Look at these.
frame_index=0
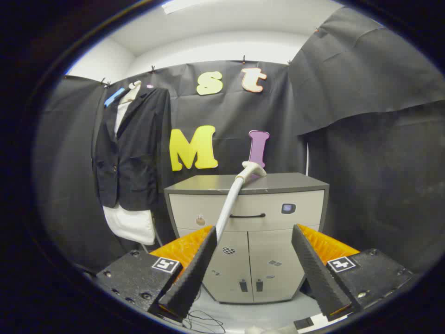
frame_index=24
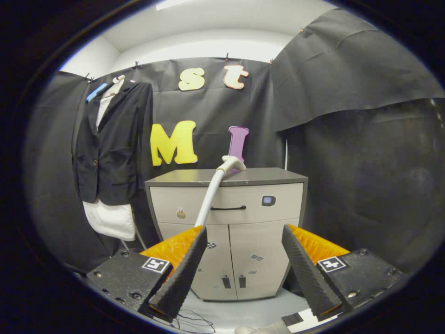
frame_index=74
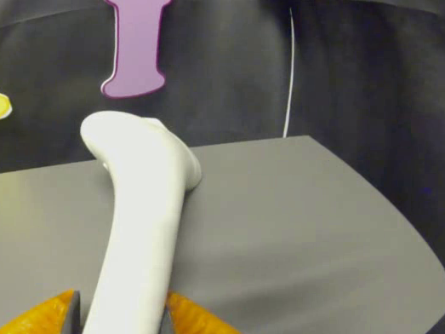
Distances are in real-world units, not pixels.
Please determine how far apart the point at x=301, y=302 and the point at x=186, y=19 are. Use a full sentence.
The estimated distance from the point at x=186, y=19 to the point at x=301, y=302 is 53.3 cm.
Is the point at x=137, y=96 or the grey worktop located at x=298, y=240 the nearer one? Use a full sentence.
The nearer to the camera, of the point at x=137, y=96 and the grey worktop located at x=298, y=240, is the grey worktop located at x=298, y=240.
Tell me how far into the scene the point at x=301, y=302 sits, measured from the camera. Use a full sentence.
From the lens, the point at x=301, y=302 is about 13.8 cm away.
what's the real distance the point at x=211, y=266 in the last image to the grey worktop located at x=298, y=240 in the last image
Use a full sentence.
The straight-line distance between the point at x=211, y=266 in the last image and the grey worktop located at x=298, y=240 in the last image is 6.8 cm.
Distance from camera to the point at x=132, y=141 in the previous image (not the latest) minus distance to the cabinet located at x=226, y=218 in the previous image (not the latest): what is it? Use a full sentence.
The point at x=132, y=141 in the previous image (not the latest) is more remote from the camera than the cabinet located at x=226, y=218 in the previous image (not the latest) by 7.6 cm.
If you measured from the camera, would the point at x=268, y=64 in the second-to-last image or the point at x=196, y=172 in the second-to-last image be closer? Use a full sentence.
Comparing how far the point at x=268, y=64 in the second-to-last image and the point at x=196, y=172 in the second-to-last image are from the camera, the nearer is the point at x=196, y=172 in the second-to-last image.
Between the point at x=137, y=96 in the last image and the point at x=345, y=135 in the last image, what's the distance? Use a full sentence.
The vector from the point at x=137, y=96 in the last image to the point at x=345, y=135 in the last image has a length of 42.7 cm.
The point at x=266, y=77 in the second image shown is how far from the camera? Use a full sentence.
The point at x=266, y=77 in the second image shown sits 93.0 cm from the camera.
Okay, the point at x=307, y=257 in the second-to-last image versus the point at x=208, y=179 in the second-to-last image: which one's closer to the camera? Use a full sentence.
Between the point at x=208, y=179 in the second-to-last image and the point at x=307, y=257 in the second-to-last image, the nearer to the camera turns out to be the point at x=307, y=257 in the second-to-last image.
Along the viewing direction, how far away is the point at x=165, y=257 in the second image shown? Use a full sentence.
The range from the camera to the point at x=165, y=257 in the second image shown is 8.2 cm.
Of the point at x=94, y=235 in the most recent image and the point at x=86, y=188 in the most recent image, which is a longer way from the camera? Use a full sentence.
Of the point at x=94, y=235 in the most recent image and the point at x=86, y=188 in the most recent image, the one with the larger depth is the point at x=86, y=188 in the most recent image.
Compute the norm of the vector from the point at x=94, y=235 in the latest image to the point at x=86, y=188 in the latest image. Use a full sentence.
Going straight from the point at x=94, y=235 in the latest image to the point at x=86, y=188 in the latest image covers 7.1 cm.
